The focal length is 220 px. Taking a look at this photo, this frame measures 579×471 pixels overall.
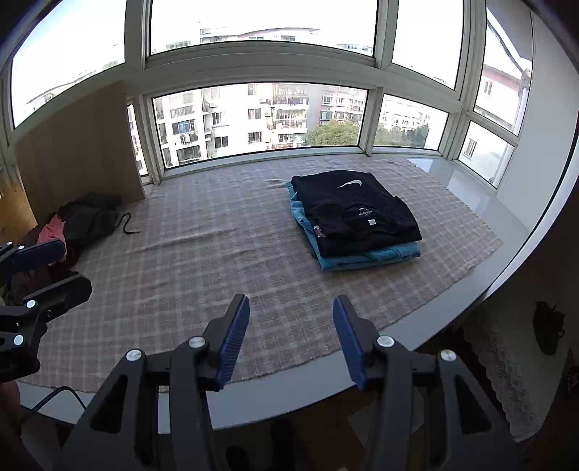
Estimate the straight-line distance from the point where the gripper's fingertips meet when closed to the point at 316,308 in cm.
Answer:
26.8

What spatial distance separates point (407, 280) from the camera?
425 millimetres

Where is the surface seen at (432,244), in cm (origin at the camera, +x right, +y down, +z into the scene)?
(37.3, -0.1, 50.5)

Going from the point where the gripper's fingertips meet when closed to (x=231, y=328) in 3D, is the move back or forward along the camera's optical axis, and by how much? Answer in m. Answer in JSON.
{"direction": "back", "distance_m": 0.039}

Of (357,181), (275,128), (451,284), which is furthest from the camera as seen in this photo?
(275,128)

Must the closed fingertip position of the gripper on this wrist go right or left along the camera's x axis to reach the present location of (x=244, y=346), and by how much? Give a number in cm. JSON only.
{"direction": "left", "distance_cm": 7.6}

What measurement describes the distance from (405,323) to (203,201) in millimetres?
576

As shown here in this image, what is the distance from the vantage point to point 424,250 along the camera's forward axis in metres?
0.49

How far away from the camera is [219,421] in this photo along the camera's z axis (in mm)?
235

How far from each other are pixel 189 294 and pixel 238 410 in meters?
0.23

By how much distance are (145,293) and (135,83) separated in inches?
22.83

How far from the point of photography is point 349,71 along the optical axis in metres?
0.56

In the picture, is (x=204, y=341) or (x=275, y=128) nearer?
(x=204, y=341)

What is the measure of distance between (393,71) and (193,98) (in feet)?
2.34

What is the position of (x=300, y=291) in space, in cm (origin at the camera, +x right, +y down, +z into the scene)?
(1.8, 8.6, 40.7)

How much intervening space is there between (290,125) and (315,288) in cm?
61.2

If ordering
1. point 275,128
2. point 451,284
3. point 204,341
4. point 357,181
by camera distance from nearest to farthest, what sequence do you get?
1. point 204,341
2. point 451,284
3. point 357,181
4. point 275,128

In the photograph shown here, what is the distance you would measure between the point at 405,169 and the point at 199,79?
2.691 ft

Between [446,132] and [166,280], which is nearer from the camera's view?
[166,280]

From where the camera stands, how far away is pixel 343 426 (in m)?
0.58

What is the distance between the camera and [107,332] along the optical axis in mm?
302

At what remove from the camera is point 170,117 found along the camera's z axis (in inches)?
22.52

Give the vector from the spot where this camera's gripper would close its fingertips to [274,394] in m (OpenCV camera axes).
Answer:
(-0.025, 0.182, 0.146)

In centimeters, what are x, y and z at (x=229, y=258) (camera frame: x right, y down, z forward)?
(-12.8, 2.9, 45.4)

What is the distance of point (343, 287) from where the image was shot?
0.41 meters

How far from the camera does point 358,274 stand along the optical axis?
17.15 inches

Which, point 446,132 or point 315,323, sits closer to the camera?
point 315,323
